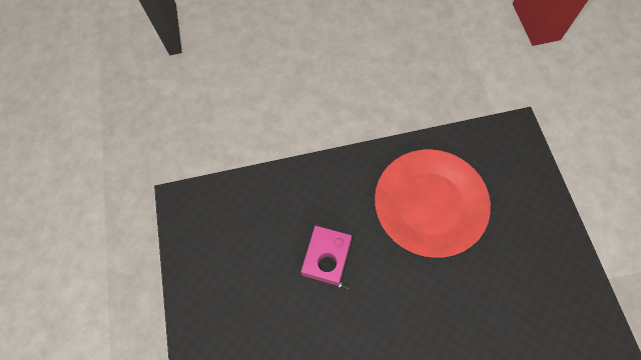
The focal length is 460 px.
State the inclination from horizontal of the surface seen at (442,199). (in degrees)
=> 0 degrees.
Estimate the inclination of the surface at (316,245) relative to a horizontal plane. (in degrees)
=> 0 degrees.
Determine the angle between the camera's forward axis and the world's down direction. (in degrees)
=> 22 degrees.
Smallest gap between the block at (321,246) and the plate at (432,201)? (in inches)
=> 3 in.
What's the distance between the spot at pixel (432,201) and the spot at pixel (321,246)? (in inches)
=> 11 in.
